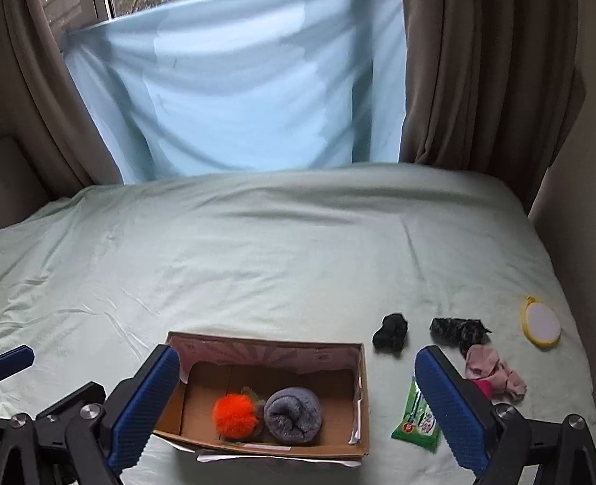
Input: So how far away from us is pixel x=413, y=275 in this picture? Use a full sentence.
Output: The distance between the lens and pixel x=413, y=275 is 59.2 cm.
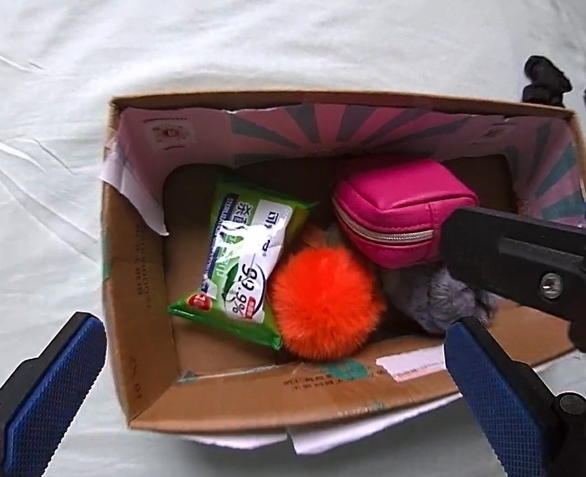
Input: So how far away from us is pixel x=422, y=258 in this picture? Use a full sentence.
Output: The distance between the lens and pixel x=422, y=258 is 22.4 cm.
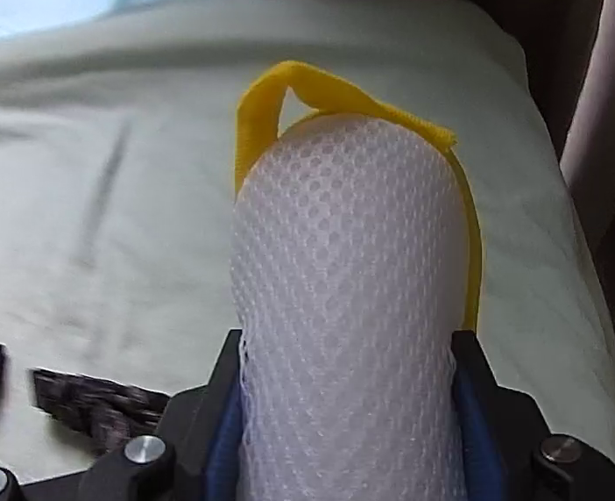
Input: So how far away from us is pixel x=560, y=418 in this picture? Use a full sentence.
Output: The distance between the lens and pixel x=560, y=418 is 31.4 cm.
